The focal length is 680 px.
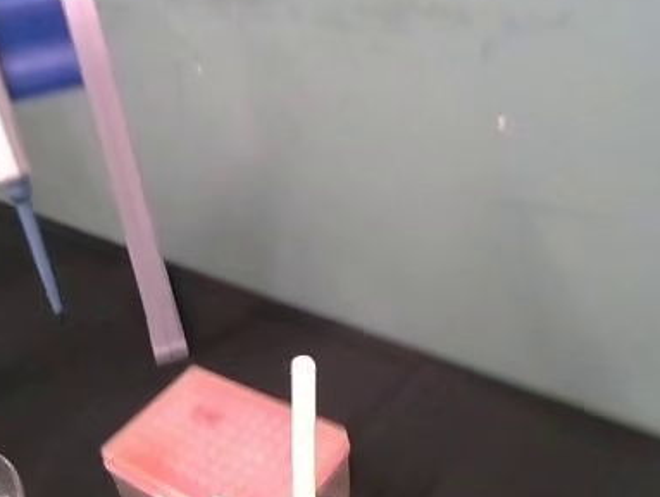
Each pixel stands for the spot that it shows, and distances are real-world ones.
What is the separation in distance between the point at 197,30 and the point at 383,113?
271mm

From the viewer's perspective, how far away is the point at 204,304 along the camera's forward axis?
575 millimetres

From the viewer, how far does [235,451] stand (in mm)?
362

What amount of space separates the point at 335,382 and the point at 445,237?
355 millimetres

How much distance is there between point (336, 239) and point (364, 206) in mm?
74

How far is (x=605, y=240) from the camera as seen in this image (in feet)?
2.264

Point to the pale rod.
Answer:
[302, 454]

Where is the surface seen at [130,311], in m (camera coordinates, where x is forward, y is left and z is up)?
(0.573, 0.173, -0.055)

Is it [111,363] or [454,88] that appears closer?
[111,363]

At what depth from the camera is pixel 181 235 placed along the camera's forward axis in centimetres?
108.1

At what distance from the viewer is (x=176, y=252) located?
1.114 meters

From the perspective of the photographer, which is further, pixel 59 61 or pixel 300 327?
pixel 300 327

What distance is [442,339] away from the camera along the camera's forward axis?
0.877 m

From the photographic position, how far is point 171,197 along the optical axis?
104.9 cm

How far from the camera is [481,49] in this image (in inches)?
26.10

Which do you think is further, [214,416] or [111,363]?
[111,363]

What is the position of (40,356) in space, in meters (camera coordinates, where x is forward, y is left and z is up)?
(0.530, 0.236, -0.088)

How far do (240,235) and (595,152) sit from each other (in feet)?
1.691
